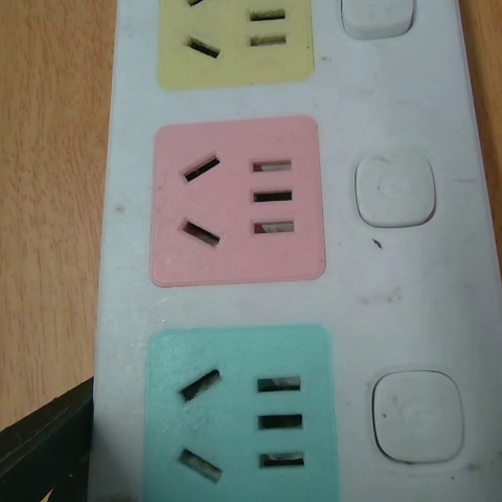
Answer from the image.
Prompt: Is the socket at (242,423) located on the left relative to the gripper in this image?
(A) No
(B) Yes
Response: B

